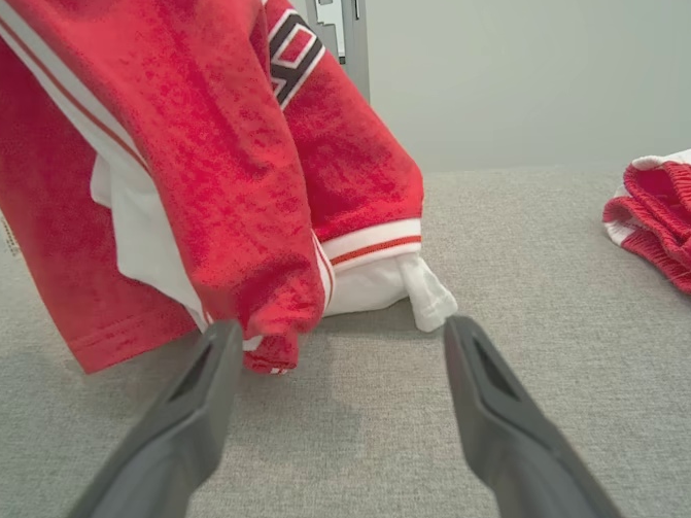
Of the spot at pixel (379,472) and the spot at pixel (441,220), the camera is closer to the spot at pixel (379,472).
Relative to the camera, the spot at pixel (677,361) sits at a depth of 26 cm.
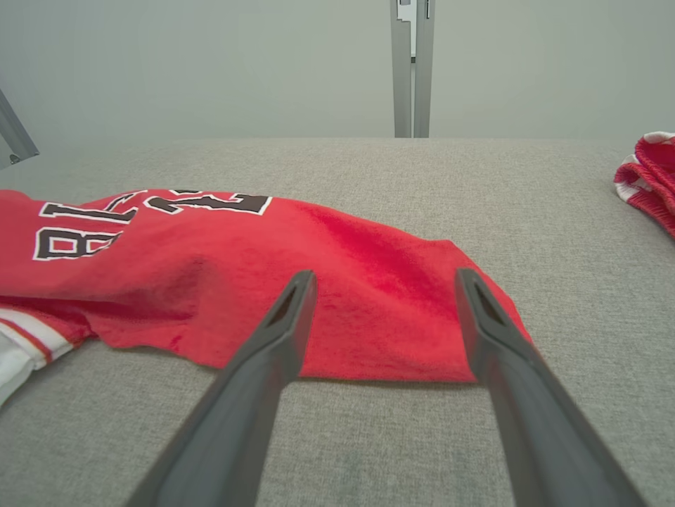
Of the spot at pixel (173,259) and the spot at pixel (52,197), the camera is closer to the spot at pixel (173,259).
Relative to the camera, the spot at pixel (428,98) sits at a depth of 70 cm.
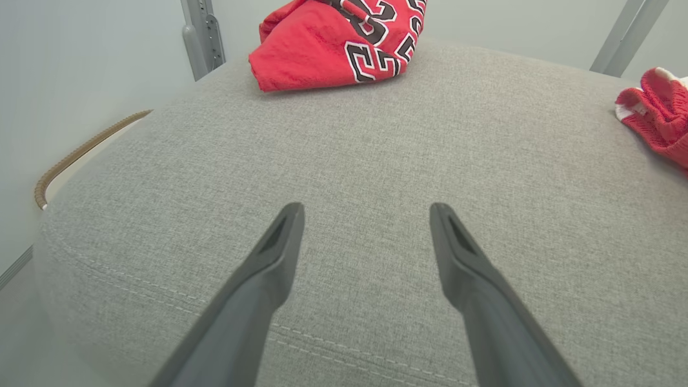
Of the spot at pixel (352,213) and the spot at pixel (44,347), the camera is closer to the spot at pixel (352,213).
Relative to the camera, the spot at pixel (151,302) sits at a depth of 19 cm.
